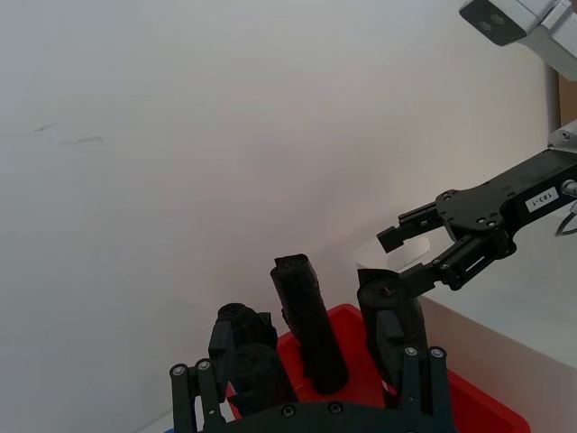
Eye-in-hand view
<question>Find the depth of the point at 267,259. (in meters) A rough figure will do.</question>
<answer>about 0.49 meters</answer>
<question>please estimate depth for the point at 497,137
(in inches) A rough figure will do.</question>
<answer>about 27 inches</answer>
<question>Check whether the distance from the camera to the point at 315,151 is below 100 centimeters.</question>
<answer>yes</answer>
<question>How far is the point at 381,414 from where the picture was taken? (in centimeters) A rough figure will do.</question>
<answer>about 11 centimeters</answer>
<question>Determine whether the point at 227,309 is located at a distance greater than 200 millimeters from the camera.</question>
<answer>yes</answer>
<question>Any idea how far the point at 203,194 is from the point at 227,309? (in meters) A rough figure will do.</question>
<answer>about 0.17 meters</answer>
